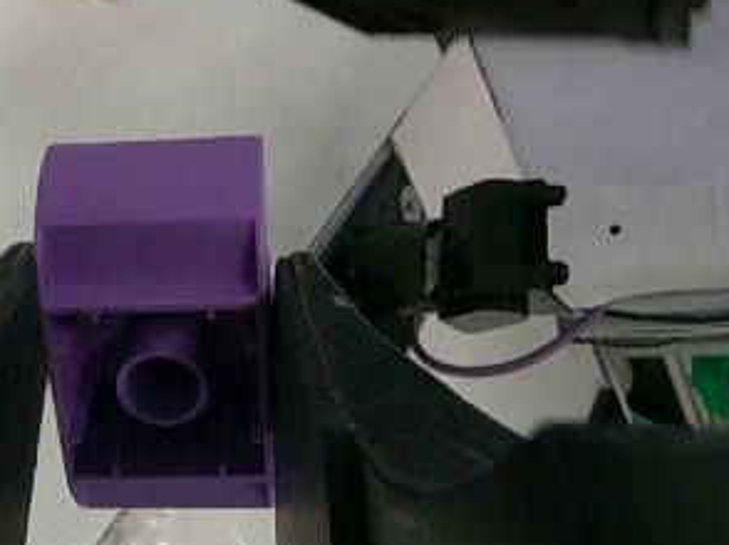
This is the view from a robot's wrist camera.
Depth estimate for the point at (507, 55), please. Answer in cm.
approx. 87.5 centimetres
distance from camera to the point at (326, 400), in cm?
approx. 9.0 centimetres
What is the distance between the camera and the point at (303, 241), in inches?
approx. 24.7 inches
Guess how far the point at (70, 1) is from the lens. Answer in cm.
approx. 46.5 centimetres
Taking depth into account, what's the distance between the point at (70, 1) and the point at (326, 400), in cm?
approx. 42.7 centimetres
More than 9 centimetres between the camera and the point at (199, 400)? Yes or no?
yes
